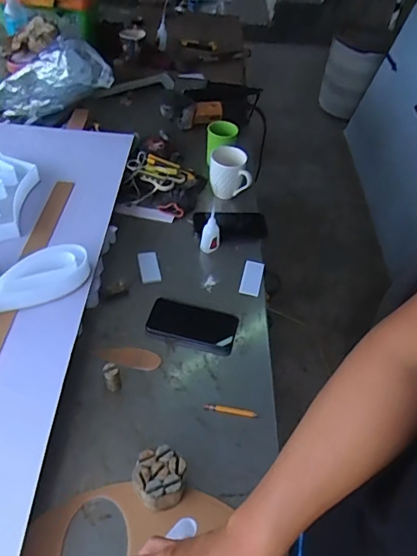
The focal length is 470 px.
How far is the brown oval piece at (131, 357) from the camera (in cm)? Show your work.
Edges: (95, 350), (161, 364)
Actual size across the line of sight ≈ 11.9 cm
Apparent size = sqrt((161 - 95)^2 + (364 - 350)^2) = 67 px
Depth = focal length * actual size / apparent size = 470 * 11.9 / 67 = 83.5 cm
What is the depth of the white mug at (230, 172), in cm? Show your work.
Edges: (229, 145), (229, 199)
Actual size across the line of sight ≈ 12.8 cm
Apparent size = 199 - 145 = 54 px
Depth = focal length * actual size / apparent size = 470 * 12.8 / 54 = 111.4 cm
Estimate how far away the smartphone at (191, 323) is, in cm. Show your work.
Edges: (149, 313), (235, 337)
Actual size across the line of sight ≈ 16.6 cm
Apparent size = sqrt((235 - 149)^2 + (337 - 313)^2) = 89 px
Depth = focal length * actual size / apparent size = 470 * 16.6 / 89 = 87.7 cm
